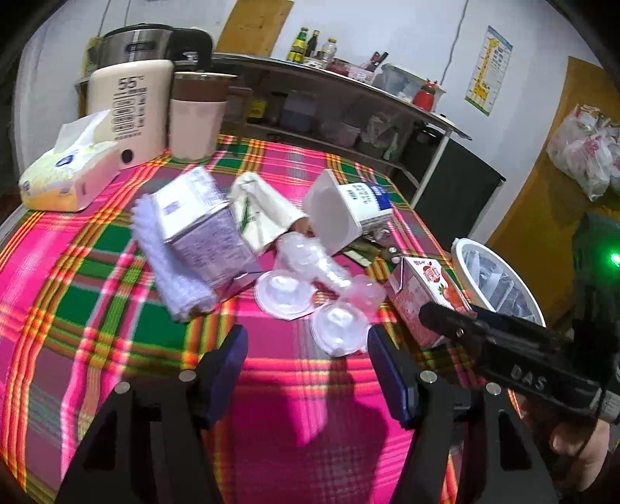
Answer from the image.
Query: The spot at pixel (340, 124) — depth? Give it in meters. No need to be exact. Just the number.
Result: 1.01
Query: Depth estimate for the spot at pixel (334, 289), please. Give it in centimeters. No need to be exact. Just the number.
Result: 18
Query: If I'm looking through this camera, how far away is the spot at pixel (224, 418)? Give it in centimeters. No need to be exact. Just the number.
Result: 10
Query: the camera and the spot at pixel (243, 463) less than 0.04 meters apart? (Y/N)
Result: N.
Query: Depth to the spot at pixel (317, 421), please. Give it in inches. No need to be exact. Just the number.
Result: 4
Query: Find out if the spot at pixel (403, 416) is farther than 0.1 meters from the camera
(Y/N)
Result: N.
